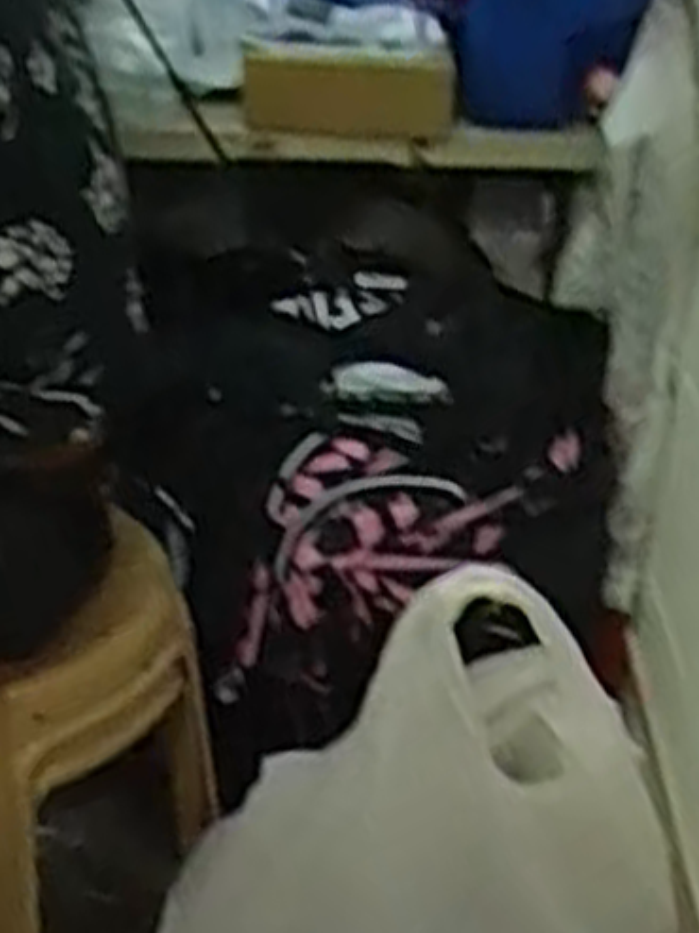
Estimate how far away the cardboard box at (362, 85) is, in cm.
144.2
